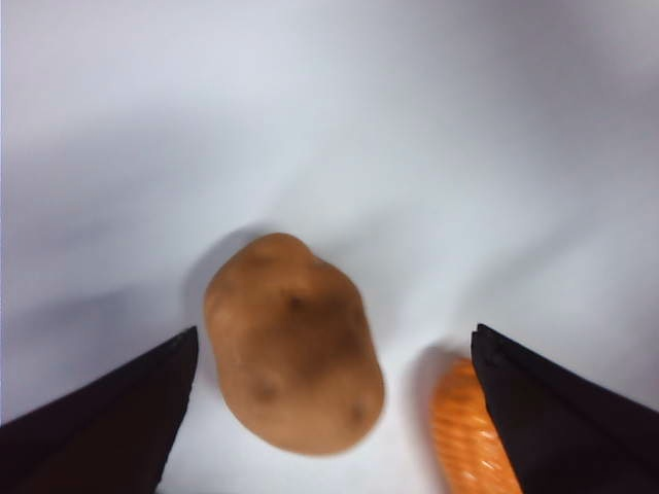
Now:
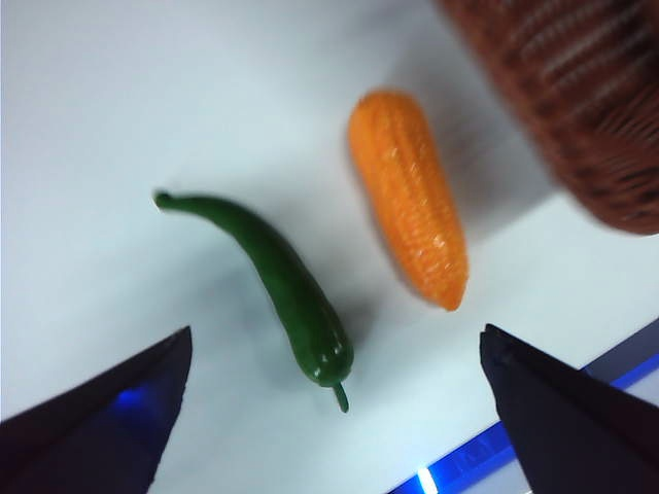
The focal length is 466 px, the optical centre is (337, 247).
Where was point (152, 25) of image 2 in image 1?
[120, 185]
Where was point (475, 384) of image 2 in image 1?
out of view
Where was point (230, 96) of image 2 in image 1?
hidden
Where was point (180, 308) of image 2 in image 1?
out of view
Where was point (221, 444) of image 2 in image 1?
out of view
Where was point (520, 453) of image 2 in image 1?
on the gripper
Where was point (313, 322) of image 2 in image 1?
out of view
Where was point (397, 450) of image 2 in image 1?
out of view
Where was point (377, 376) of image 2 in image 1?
out of view
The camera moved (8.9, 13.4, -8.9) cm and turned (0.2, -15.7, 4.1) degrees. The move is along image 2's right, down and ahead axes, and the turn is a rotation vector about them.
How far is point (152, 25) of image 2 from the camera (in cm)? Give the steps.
In image 1: (120, 185)
Lens distortion: small
With the camera's turn undone = (120, 185) rotated by (-0.2, 15.7, -4.1) degrees = (258, 202)
Shift in y = 202 − 25 = 177 px
Pixels from centre = 202 − 247 = -45 px
Depth = (focal length × move down − pixels from centre × move ahead) / shift = (466 × 13.4 − (-45) × (-8.9)) / 177 = (6244.4 − 400.5) / 177 = 5843.9 / 177 = 33.0 cm
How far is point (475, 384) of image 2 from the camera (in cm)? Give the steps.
In image 1: out of view, so can't triangulate
Estimated depth ≈ 28.4 cm
